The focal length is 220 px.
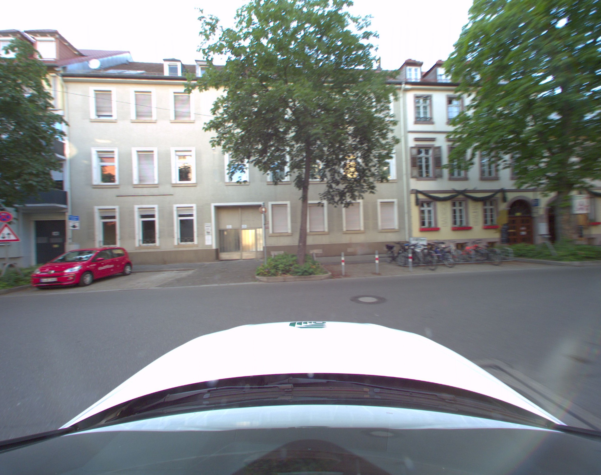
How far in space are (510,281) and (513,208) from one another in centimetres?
1636

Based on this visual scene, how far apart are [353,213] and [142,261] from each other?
14245mm

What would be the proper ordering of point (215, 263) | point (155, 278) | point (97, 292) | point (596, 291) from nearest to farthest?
point (596, 291) < point (97, 292) < point (155, 278) < point (215, 263)

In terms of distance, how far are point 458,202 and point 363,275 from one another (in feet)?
40.7

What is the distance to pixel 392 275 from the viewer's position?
351 inches

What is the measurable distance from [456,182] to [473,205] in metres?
2.10

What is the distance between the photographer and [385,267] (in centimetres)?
1099

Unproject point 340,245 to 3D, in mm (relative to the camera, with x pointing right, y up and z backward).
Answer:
(2427, -643, -15448)

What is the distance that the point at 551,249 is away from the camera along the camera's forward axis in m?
10.5

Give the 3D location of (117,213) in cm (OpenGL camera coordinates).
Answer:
(-1191, 140, -1434)

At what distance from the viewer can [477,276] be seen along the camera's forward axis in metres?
8.05

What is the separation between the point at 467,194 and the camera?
1606 cm

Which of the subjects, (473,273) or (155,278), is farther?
(155,278)

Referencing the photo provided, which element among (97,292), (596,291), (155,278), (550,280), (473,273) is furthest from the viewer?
(155,278)

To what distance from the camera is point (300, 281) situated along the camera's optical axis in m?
8.35

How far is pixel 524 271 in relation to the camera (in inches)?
346

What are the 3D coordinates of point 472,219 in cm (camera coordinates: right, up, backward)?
(1218, 119, -1637)

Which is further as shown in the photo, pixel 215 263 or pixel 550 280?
pixel 215 263

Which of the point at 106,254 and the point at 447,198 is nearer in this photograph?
the point at 106,254

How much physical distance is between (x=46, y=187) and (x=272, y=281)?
32.5 feet

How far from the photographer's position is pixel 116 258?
35.0ft

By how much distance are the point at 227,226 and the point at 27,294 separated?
9185 millimetres

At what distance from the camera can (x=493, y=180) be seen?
54.3 ft
